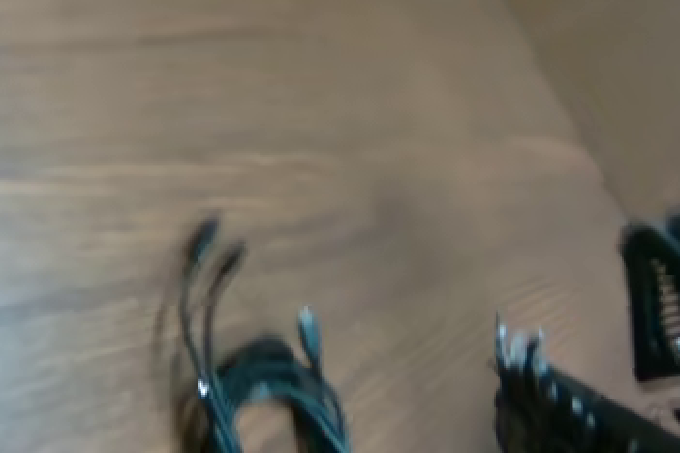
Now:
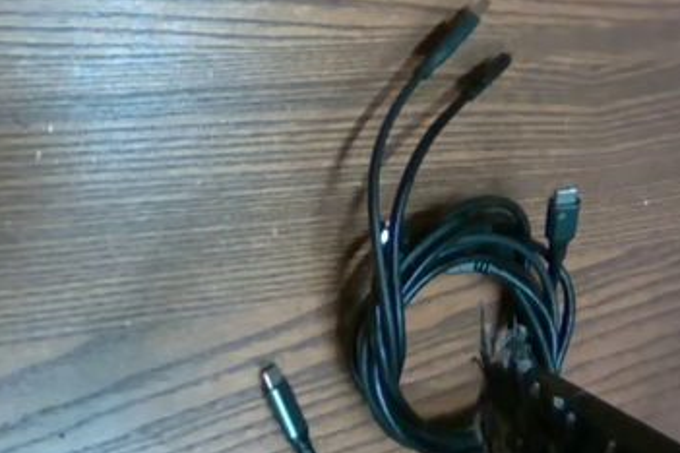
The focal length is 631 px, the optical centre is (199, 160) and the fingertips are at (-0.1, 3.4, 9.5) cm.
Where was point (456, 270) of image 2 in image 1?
[257, 398]
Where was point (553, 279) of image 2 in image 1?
[320, 386]
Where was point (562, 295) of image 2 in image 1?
[330, 397]
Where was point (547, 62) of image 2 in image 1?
[267, 248]
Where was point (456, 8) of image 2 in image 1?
[202, 222]
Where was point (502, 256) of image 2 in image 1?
[282, 377]
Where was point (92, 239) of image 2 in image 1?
out of view
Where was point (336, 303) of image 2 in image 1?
[183, 447]
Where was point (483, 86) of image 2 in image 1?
[235, 267]
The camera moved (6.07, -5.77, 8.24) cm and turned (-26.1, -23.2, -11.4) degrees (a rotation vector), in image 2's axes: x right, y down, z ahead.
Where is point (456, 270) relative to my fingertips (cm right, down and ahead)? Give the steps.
Same point in image 1: (257, 398)
Lens distortion: small
Without the rotation = (257, 398) rotated by (26.1, 23.2, 11.4) degrees = (505, 141)
Shift in y = 141 - 270 = -129 px
Pixels from centre = 141 - 160 = -19 px
Depth = (focal length × move down - pixels from centre × move ahead) / shift = (631 × (-5.77) - (-19) × 8.24) / (-129) = (-3640.87 - (-156.56)) / (-129) = -3484.31 / (-129) = 27.0 cm
Right of the camera = (x - centre x) × depth / focal length = (456 - 199) × 27.0 / 631 = 11.0 cm
Down from the camera = (y - centre y) × depth / focal length = (270 - 160) × 27.0 / 631 = 4.7 cm
Offset = (right, down, depth) - fingertips = (11.0, 4.7, 27.0) - (-0.1, 3.4, 9.5) = (11.1, 1.3, 17.5) cm
Between the fingers? no
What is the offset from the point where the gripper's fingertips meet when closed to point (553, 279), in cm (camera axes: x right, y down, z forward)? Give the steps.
Same point in image 1: (320, 386)
Lens distortion: small
Without the rotation = (320, 386) rotated by (26.1, 23.2, 11.4) degrees = (582, 148)
Shift in y = 148 - 279 = -131 px
Pixels from centre = 148 - 160 = -12 px
Depth = (focal length × move down - pixels from centre × move ahead) / shift = (631 × (-5.77) - (-12) × 8.24) / (-131) = (-3640.87 - (-98.88)) / (-131) = -3541.99 / (-131) = 27.0 cm
Right of the camera ≈ 15.3 cm
Down from the camera ≈ 5.2 cm
Offset = (right, down, depth) - fingertips = (15.3, 5.2, 27.0) - (-0.1, 3.4, 9.5) = (15.4, 1.8, 17.5) cm
Between the fingers? no
